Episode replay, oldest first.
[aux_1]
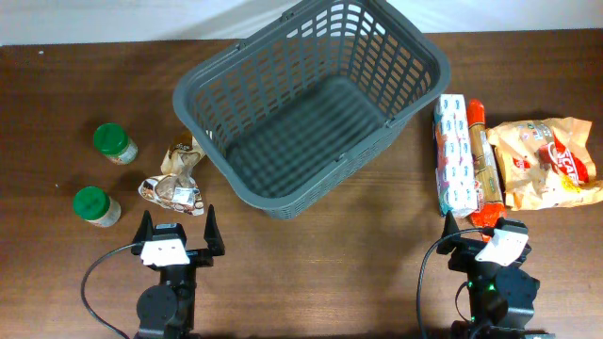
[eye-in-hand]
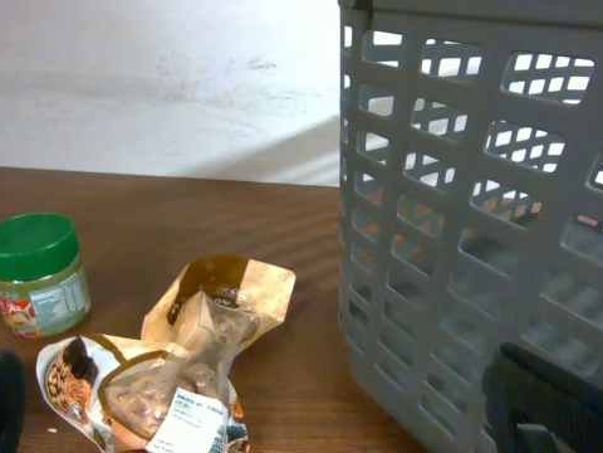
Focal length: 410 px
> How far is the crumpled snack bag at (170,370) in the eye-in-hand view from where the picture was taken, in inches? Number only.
9.4
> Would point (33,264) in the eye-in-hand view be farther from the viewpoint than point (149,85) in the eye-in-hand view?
Nope
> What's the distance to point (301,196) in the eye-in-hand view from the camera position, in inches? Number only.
23.4
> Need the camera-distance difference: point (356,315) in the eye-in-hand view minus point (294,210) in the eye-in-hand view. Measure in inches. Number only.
-11.5
